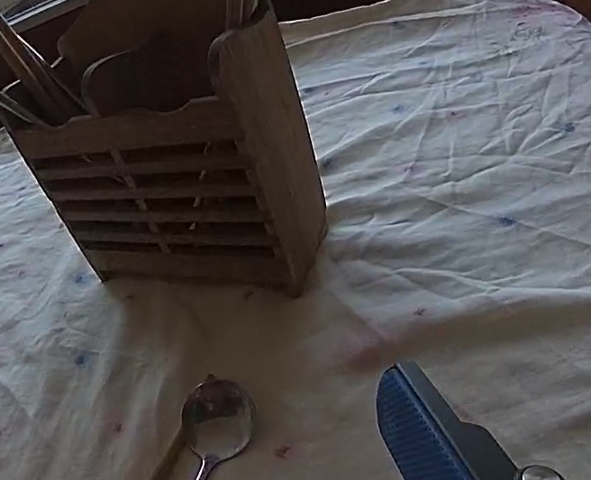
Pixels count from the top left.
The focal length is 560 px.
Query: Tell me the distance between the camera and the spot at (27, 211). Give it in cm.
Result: 44.8 centimeters
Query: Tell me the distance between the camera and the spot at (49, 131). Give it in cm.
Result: 26.9 centimeters
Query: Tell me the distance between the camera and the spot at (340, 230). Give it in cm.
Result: 32.5 centimeters
